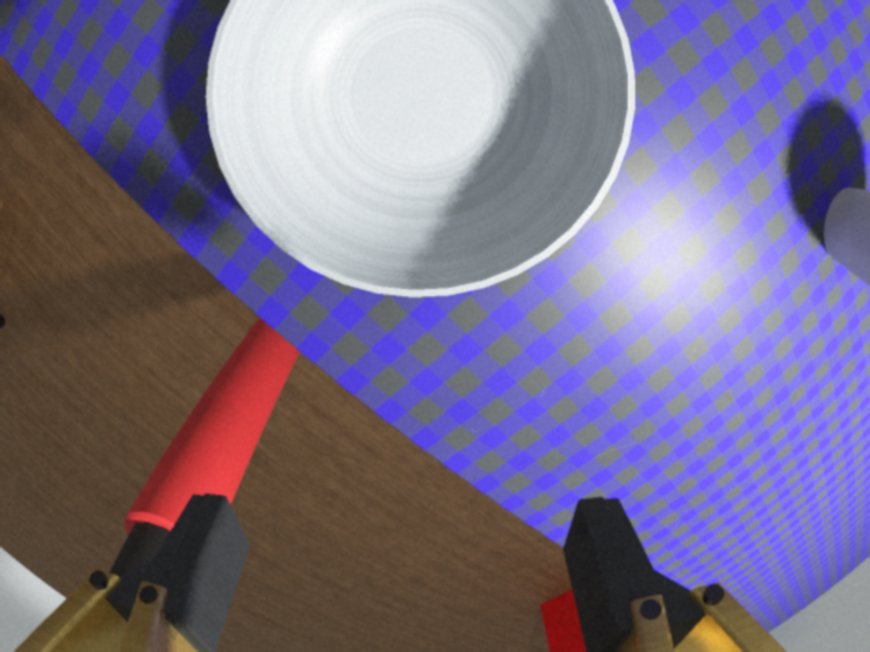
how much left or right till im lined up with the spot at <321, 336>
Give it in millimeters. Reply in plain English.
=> The sideways correction needed to align the end effector with the spot at <321, 336> is 58 mm to the left.
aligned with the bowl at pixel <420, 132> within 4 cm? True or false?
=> false
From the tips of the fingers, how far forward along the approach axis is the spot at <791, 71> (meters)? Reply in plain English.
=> In the pointing direction, the distance still to close between the jaws and the spot at <791, 71> is 0.167 m.
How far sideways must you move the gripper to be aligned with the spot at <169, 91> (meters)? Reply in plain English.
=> Measured sideways from the fingers, the position of the spot at <169, 91> is 0.136 m to the left.
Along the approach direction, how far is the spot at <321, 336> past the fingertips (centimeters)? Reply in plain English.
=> The spot at <321, 336> lies ahead of the gripper tips, along the gripper axis, by 15.9 cm.
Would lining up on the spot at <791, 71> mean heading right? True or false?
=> true
